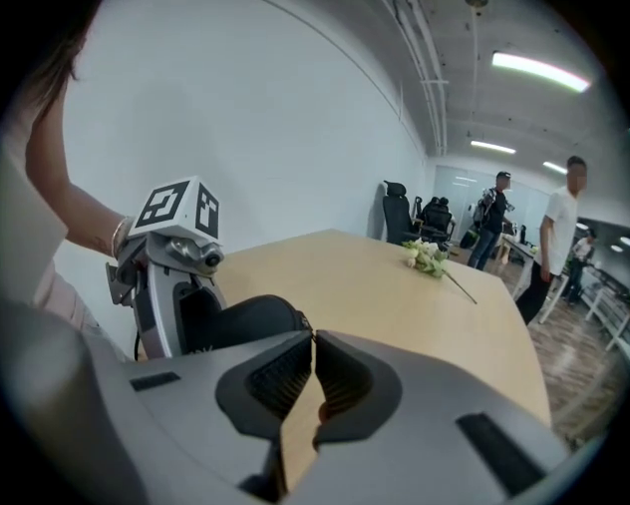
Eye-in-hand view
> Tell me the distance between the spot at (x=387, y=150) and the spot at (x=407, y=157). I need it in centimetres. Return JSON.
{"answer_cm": 93.4}
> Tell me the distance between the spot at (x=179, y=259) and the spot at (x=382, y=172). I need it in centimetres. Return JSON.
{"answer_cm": 177.2}
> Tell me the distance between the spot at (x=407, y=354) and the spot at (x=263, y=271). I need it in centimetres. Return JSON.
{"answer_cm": 44.0}
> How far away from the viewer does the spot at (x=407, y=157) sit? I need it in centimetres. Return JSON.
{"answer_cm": 193.9}
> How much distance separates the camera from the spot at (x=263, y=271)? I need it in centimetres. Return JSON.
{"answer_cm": 44.9}
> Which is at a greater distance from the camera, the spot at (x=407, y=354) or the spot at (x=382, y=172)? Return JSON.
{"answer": "spot at (x=382, y=172)"}
